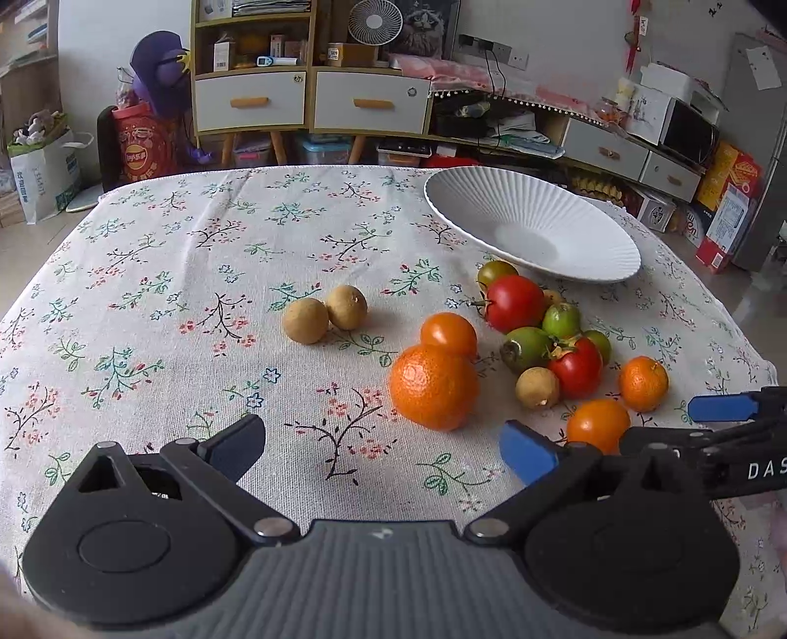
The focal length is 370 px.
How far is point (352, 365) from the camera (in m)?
0.201
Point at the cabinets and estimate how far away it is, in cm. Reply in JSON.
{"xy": [315, 94], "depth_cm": 94.5}
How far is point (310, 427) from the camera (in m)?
0.172
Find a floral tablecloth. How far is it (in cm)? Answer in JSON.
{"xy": [206, 275], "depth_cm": 24.5}
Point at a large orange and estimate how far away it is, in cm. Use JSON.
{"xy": [433, 386], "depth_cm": 15.5}
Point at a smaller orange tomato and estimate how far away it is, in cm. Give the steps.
Pixel: (448, 334)
Opposite edges: (422, 324), (478, 341)
Size in pixels = sqrt((478 - 422)^2 + (341 - 324)^2) = 59 px
True size: about 3.2 cm
Distance from the camera = focal length * true size / size in pixels = 370 * 3.2 / 59 = 20.1 cm
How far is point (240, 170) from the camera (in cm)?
38.5
